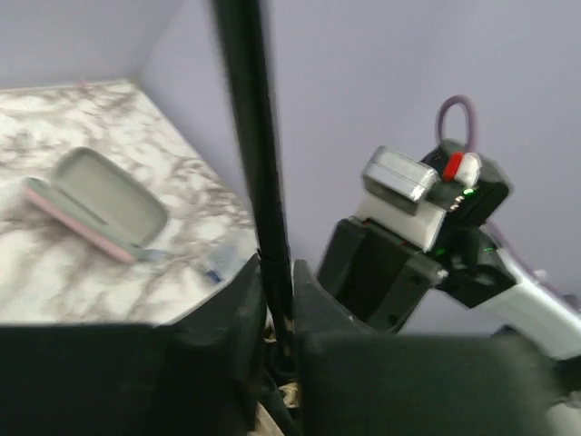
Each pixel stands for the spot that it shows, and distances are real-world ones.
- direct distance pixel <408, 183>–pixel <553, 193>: 60.6 centimetres.
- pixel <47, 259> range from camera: 47.3 centimetres.
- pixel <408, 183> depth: 21.7 centimetres.
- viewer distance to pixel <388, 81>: 68.1 centimetres.
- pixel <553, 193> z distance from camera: 65.7 centimetres.
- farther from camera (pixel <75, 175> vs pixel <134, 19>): Pixel <134, 19>.
